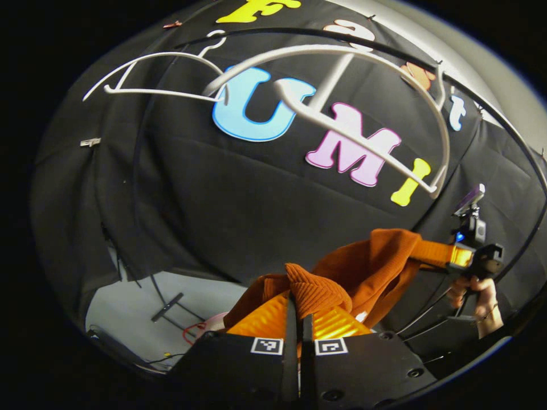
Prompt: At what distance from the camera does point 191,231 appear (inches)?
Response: 31.4 inches

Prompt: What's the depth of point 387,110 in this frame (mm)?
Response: 542 millimetres

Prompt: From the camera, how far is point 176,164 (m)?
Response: 0.609 metres

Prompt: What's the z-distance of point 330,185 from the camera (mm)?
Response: 706 millimetres

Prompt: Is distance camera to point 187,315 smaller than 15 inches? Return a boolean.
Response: False

